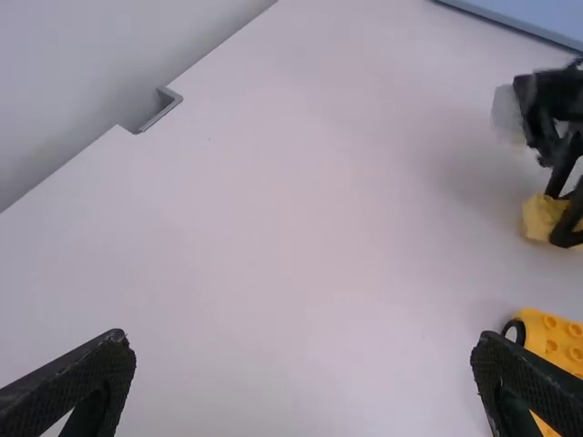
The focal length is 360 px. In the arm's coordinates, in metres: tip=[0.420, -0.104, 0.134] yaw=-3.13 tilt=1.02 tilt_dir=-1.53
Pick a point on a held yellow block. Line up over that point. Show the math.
Held yellow block: pixel (542, 217)
Where the gripper would land: (312, 407)
Offset right in the image ≈ 0.187 m
Offset up in the image ≈ 0.131 m
Image right, in the arm's axes = (cos(yaw), sin(yaw)) = (cos(-3.13), sin(-3.13)) = (-1.000, -0.012)
Image up, in the arm's axes = (-sin(yaw), cos(yaw)) = (0.012, -1.000)
Move = offset right × image right + offset up × image up = 0.187 × (-1.000, -0.012) + 0.131 × (0.012, -1.000) = (-0.185, -0.133) m
Goal = tip + move = (0.420, -0.104) + (-0.185, -0.133) = (0.235, -0.237) m
Length of the move = √((-0.185)² + (-0.133)²) = 0.228 m
Lined up already (within 0.02 m)? 0.228 ≥ 0.02, so no
